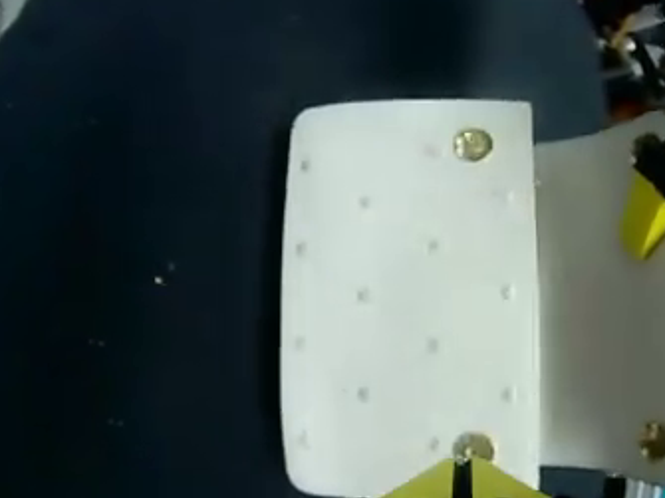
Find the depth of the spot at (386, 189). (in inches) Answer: 8.1 inches
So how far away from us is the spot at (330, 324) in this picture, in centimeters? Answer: 20.3 centimeters
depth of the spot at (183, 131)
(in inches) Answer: 8.9 inches
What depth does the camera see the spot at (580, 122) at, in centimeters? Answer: 48.9 centimeters
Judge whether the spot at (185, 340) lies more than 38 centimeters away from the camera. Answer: nope
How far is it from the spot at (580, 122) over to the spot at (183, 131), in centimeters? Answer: 50.6 centimeters
